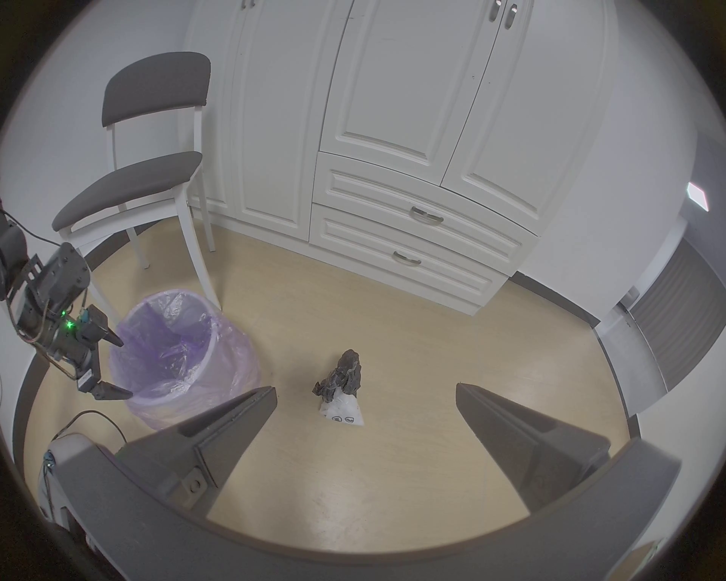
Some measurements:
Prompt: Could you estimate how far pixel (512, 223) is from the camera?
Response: Roughly 52.3 centimeters from the viewpoint.

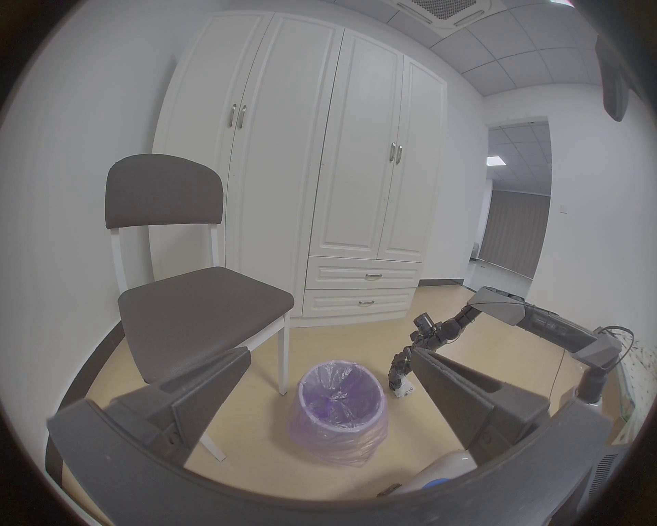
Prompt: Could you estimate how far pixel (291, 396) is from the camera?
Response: Roughly 57.8 centimeters from the viewpoint.

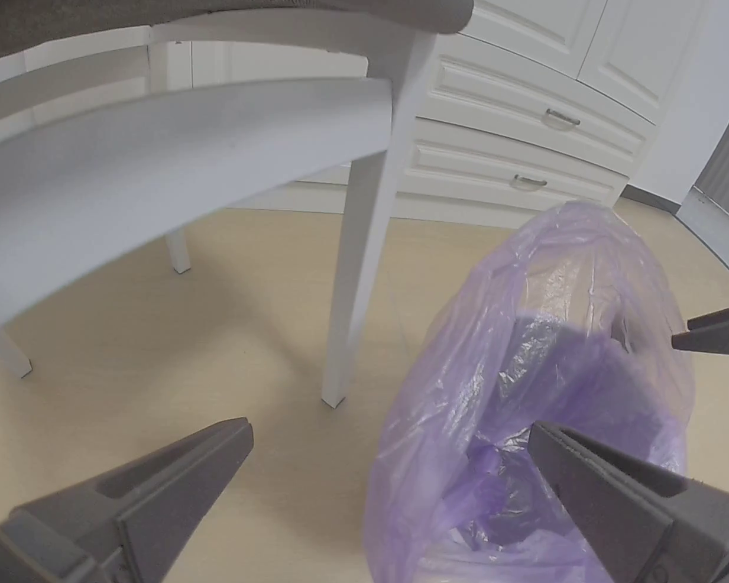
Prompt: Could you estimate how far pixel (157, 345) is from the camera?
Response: Roughly 41.6 centimeters from the viewpoint.

